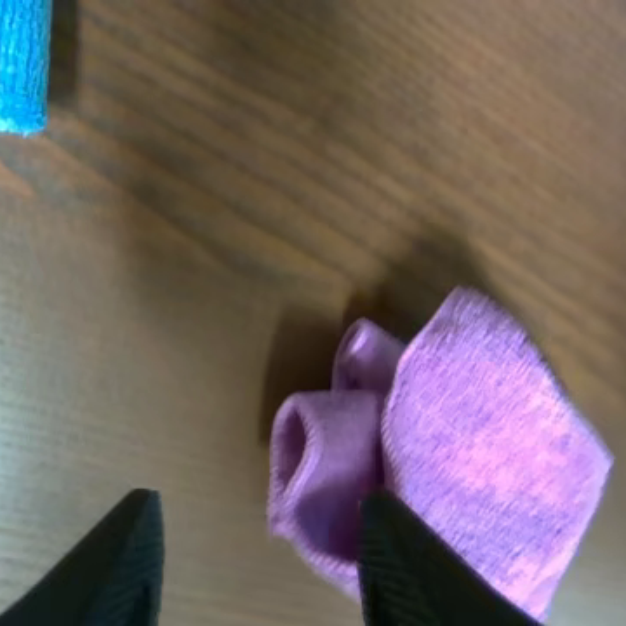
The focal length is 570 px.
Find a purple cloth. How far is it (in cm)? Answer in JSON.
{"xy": [444, 423], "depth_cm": 21.4}
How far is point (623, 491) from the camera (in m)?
0.326
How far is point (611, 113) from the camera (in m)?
0.285
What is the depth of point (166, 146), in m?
0.212
